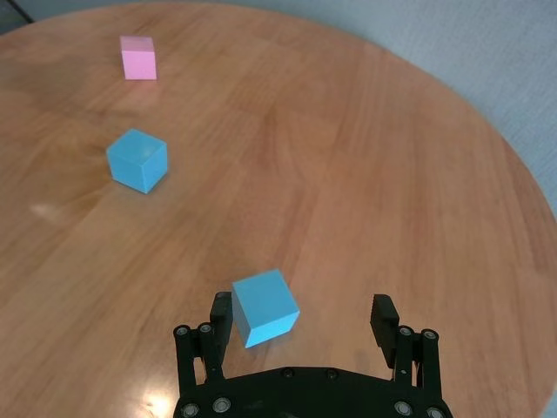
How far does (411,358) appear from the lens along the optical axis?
12.8cm

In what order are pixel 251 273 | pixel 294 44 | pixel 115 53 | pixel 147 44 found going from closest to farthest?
pixel 251 273 → pixel 147 44 → pixel 115 53 → pixel 294 44

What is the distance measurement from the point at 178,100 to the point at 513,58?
15.83 inches

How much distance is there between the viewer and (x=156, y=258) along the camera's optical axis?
0.757ft

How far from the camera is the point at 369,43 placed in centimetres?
52.2

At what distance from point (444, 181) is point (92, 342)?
1.074ft

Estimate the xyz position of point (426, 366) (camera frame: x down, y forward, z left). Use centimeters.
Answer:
(5.7, 12.5, -5.4)

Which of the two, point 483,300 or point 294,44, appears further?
point 294,44

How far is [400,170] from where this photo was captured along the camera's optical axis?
34.2cm

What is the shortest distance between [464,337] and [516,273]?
0.091 metres

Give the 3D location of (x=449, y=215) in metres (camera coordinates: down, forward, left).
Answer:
(0.004, 0.314, -0.157)

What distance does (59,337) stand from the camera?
0.189 m

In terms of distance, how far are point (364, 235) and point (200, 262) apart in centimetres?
13.1

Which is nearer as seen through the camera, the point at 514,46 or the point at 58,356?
the point at 58,356

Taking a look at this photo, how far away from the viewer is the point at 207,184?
0.281 m

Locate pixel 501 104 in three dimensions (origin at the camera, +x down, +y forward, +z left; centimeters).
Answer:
(-14.0, 44.9, -29.5)

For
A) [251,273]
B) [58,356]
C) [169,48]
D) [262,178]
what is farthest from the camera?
[169,48]

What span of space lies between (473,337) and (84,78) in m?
0.406

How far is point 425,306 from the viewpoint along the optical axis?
248 millimetres

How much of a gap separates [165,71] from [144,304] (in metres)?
0.266

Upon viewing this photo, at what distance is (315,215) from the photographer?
28.2 cm

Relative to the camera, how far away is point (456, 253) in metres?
0.286

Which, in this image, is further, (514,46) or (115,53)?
(514,46)
